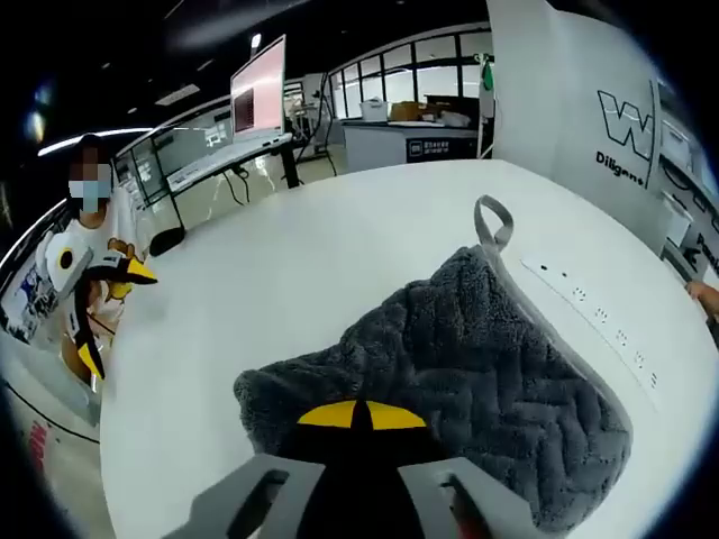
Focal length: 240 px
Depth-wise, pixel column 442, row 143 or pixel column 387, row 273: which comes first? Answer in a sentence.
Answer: Pixel column 387, row 273 sits closer.
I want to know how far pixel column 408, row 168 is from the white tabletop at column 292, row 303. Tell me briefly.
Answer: Roughly 0.501 m in a straight line.
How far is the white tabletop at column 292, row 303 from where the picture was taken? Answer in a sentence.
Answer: It's 0.233 m away.
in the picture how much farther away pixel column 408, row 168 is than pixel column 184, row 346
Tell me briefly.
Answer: 0.361 m more distance.
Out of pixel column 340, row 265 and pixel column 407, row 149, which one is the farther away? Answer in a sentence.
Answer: Pixel column 407, row 149 is more distant.
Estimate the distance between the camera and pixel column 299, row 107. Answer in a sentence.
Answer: It's about 3.756 m away.
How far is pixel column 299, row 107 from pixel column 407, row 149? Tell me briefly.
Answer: Somewhere around 3.670 m.
